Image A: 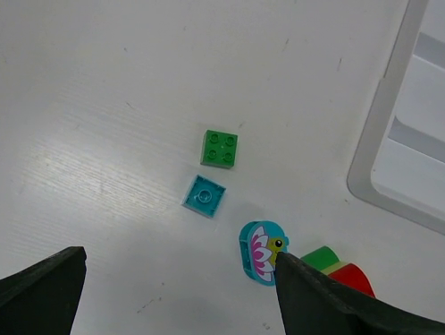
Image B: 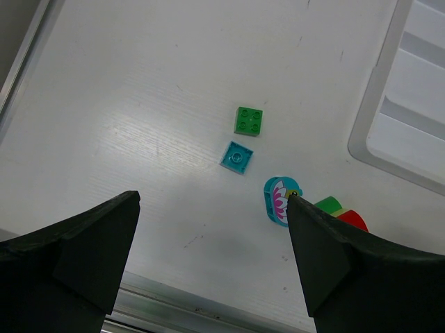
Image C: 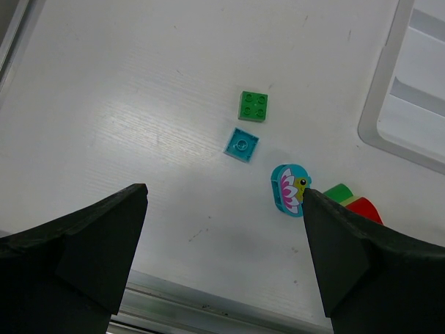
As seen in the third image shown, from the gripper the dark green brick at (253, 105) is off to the right.
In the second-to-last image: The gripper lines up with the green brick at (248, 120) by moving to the right.
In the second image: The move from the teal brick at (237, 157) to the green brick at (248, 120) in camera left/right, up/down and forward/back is 1.5 cm to the right, 4.7 cm up and 0.0 cm back.
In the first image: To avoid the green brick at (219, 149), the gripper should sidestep left.
